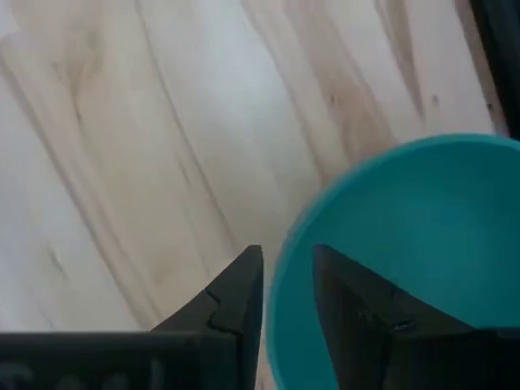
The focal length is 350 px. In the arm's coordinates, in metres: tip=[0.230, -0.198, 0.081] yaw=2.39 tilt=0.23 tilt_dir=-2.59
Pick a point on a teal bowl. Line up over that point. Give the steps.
Teal bowl: pixel (463, 215)
Going straight down, the gripper lands at: (261, 206)
Gap right in the image ~ 0.102 m
Gap up in the image ~ -0.001 m
Image right, in the arm's axes = (cos(yaw), sin(yaw)) = (cos(2.39), sin(2.39)) = (-0.731, 0.683)
Image up, in the arm's axes = (-sin(yaw), cos(yaw)) = (-0.683, -0.731)
Move = gap right * image right + gap up * image up = 0.102 * (-0.731, 0.683) + (-0.001) * (-0.683, -0.731) = (-0.074, 0.070) m
Goal = tip + move = (0.230, -0.198) + (-0.074, 0.070) = (0.156, -0.128) m
Length of the move = sqrt((-0.074)**2 + 0.070**2) = 0.102 m
Lined up before the move (within 0.02 m)? 0.102 >= 0.02, so no
